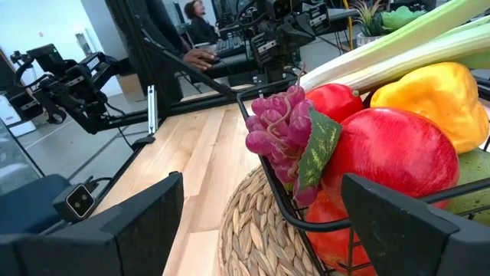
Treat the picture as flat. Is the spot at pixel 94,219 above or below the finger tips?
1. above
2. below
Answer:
2.
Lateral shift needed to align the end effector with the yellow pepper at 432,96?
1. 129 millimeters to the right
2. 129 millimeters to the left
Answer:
1.
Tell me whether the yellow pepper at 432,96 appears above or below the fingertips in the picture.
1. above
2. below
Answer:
1.
